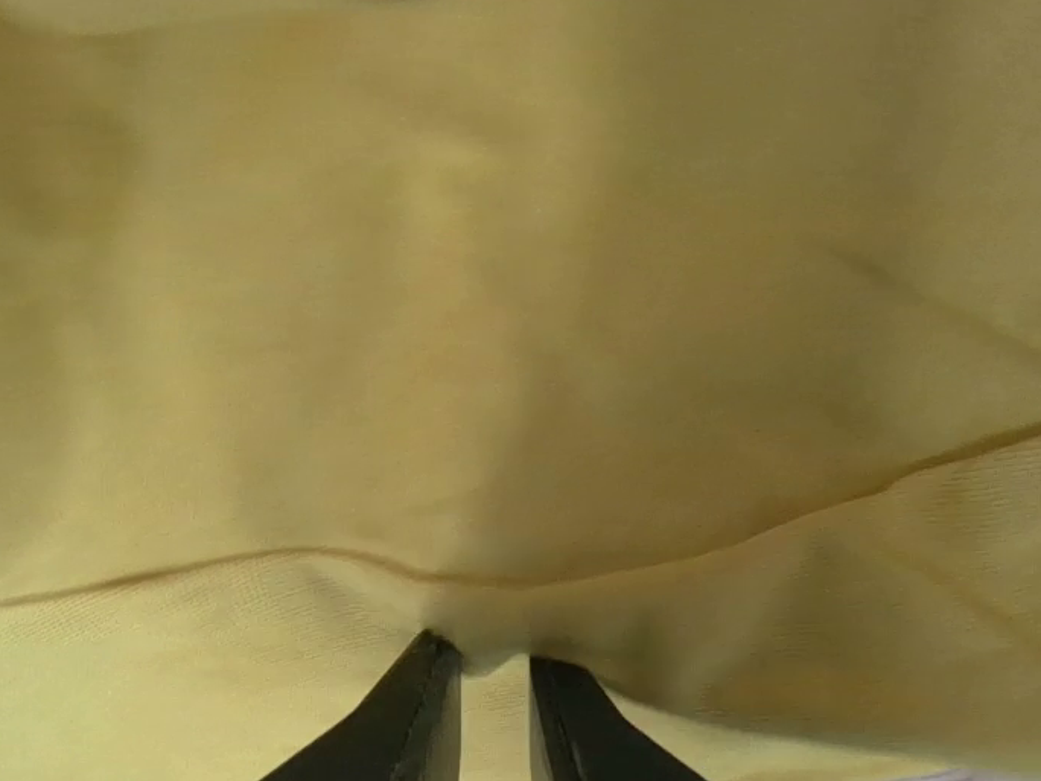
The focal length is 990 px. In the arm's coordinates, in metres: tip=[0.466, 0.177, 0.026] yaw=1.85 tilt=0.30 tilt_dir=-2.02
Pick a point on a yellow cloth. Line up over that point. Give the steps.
Yellow cloth: pixel (807, 352)
Spot straight below the gripper: (490, 647)
Error right in the image ≈ 0.038 m
Error up in the image ≈ 0.049 m
Image right, in the arm's axes = (cos(yaw), sin(yaw)) = (cos(1.85), sin(1.85)) = (-0.276, 0.961)
Image up, in the arm's axes = (-sin(yaw), cos(yaw)) = (-0.961, -0.276)
Move = error right · image right + error up · image up = 0.038 · (-0.276, 0.961) + 0.049 · (-0.961, -0.276) = (-0.058, 0.023) m
Goal = tip + move = (0.466, 0.177) + (-0.058, 0.023) = (0.408, 0.200) m
Length of the move = √((-0.058)² + 0.023²) = 0.062 m
Lined up already (within 0.02 m)? 0.062 ≥ 0.02, so no
